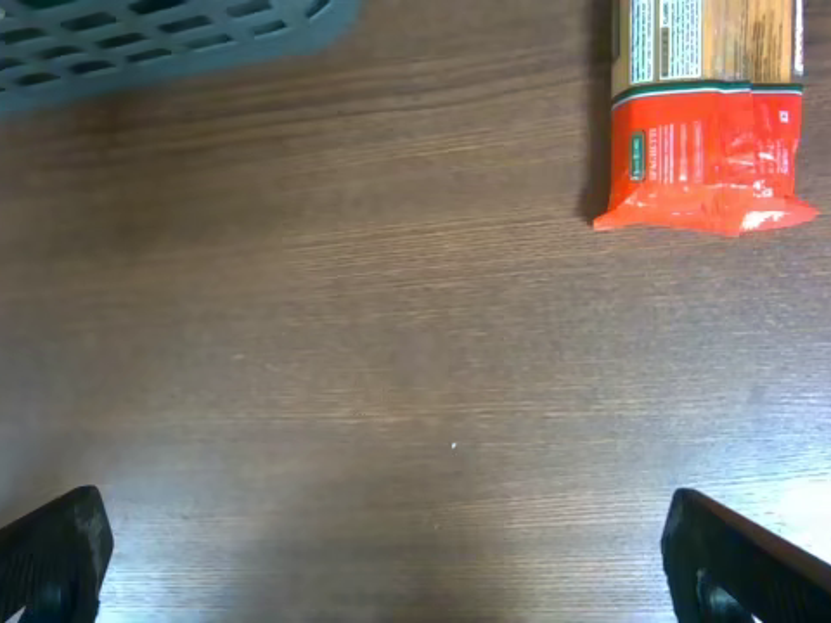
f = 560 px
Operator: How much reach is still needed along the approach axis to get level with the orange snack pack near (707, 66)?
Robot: 22.0 cm.
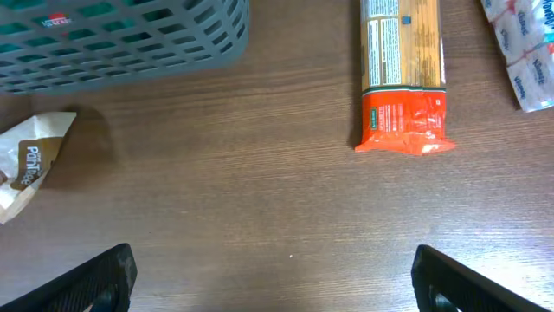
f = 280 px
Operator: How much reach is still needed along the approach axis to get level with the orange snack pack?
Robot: 23.1 cm.
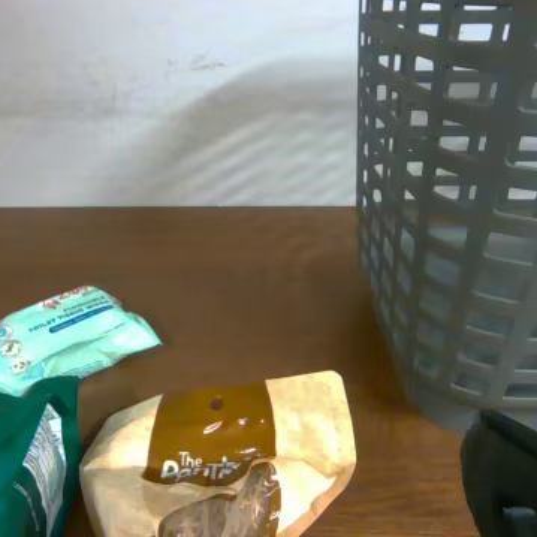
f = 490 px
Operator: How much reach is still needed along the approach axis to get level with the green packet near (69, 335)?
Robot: 21.7 cm.
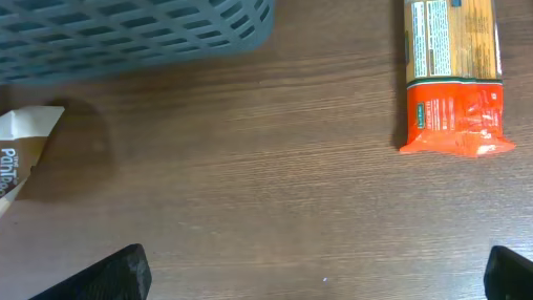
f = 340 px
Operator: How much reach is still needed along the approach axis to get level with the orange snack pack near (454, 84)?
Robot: 22.7 cm.
